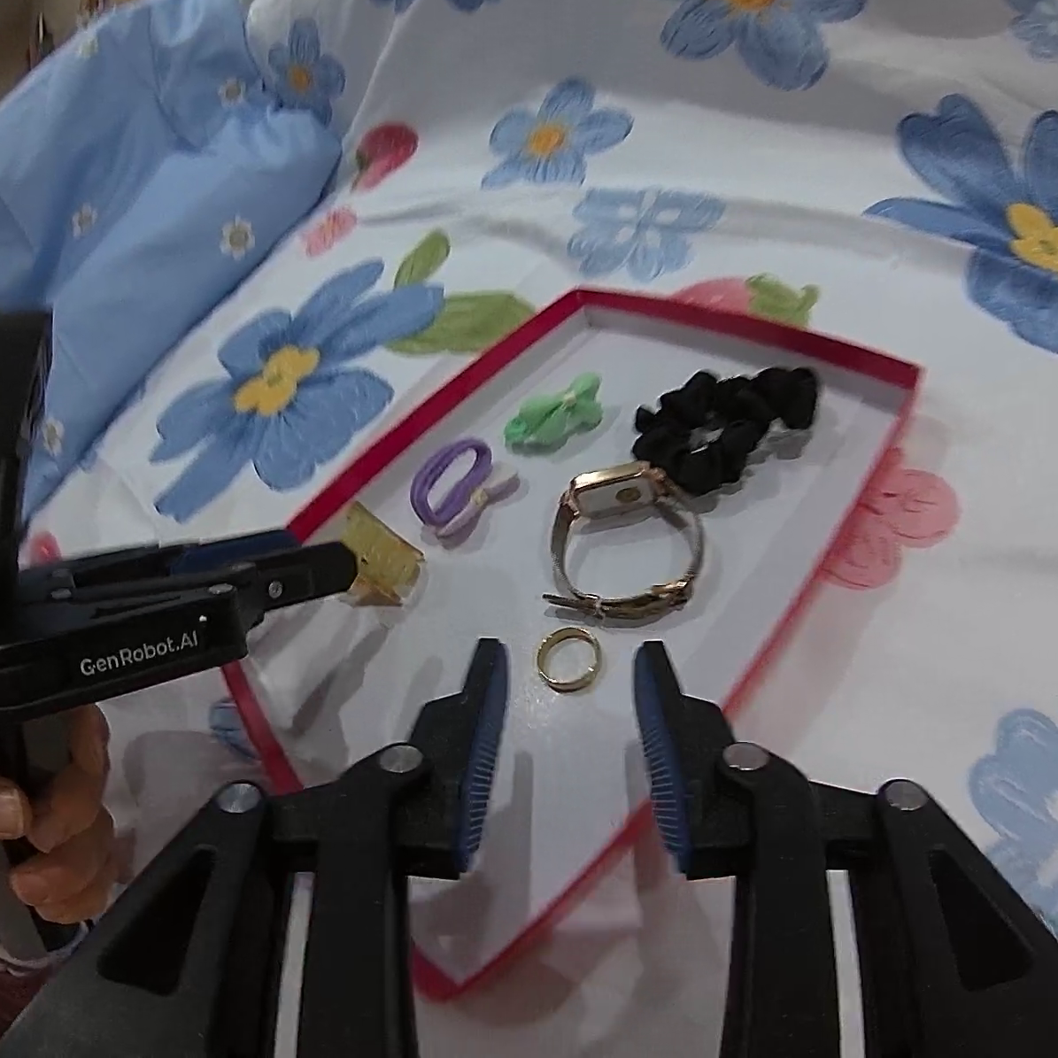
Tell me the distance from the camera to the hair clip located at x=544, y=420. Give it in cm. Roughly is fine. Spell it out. twenty-six centimetres
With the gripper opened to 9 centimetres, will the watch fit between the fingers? yes
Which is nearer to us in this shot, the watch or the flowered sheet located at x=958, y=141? the watch
